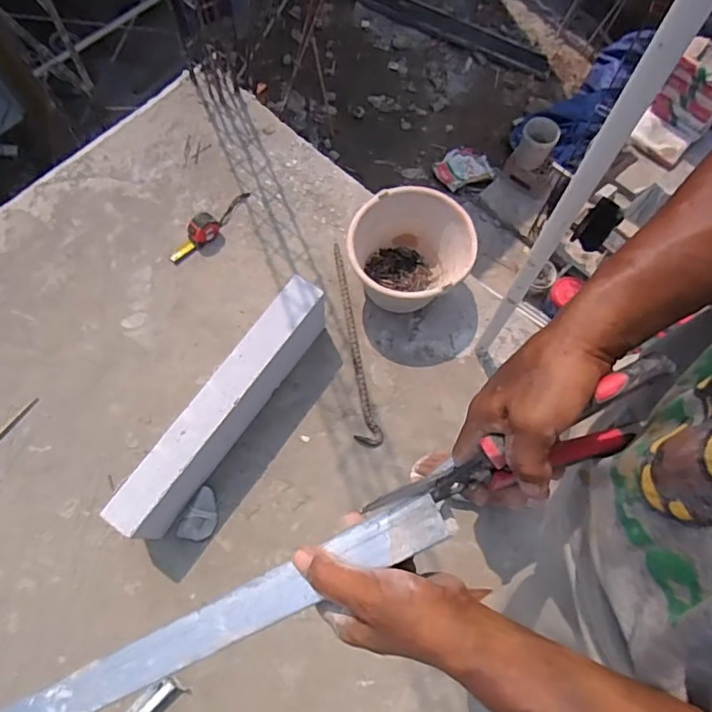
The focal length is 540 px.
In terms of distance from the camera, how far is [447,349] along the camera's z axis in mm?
1345

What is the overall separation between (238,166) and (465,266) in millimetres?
716

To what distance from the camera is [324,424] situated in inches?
49.82

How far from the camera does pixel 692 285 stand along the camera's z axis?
1.027 ft

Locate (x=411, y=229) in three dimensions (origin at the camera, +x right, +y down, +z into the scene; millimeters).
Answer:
(141, -322, 1375)

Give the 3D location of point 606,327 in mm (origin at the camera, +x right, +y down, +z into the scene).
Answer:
(146, -17, 315)

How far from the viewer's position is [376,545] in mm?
372

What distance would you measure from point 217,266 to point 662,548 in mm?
1242

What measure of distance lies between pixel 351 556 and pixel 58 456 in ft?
3.540

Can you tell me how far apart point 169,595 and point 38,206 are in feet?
3.438

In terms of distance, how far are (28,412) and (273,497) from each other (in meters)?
0.600

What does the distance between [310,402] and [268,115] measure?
33.97 inches

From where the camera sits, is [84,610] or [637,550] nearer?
[637,550]

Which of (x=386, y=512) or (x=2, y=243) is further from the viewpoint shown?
(x=2, y=243)

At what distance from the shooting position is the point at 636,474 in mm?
325

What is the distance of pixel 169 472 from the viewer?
1.018 m

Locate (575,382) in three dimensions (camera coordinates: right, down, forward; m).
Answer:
(0.124, 0.015, 0.306)

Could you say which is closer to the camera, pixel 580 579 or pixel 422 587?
pixel 422 587

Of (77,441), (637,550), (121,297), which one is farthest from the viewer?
(121,297)

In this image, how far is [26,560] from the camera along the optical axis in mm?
1144

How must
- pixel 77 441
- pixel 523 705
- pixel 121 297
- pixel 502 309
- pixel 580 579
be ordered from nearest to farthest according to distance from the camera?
pixel 523 705 → pixel 580 579 → pixel 502 309 → pixel 77 441 → pixel 121 297

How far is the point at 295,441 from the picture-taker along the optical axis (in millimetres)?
1243

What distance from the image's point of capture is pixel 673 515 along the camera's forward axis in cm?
30.2
